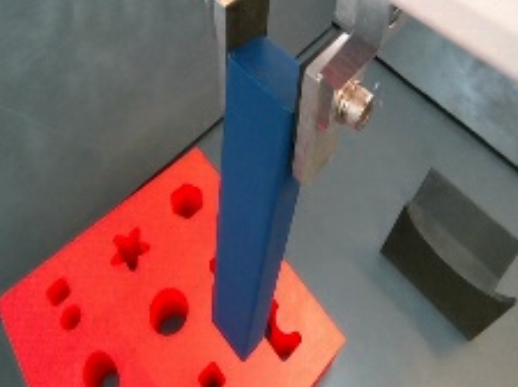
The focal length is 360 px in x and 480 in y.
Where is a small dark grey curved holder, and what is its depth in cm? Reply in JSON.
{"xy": [452, 247], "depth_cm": 44.3}
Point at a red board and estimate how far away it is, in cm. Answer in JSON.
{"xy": [79, 316], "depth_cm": 34.4}
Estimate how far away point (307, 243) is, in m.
0.436
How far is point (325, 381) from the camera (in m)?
0.365
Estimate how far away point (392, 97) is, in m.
0.563
